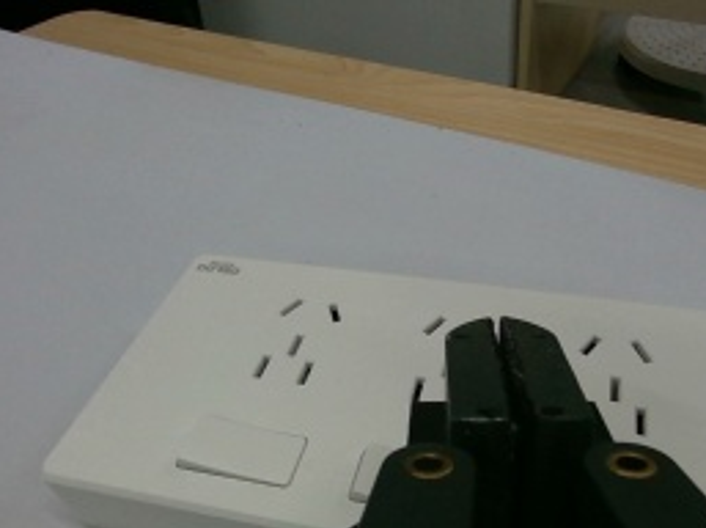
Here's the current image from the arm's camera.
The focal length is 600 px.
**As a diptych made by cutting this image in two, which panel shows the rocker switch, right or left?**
Left.

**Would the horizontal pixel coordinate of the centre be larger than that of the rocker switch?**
Yes.

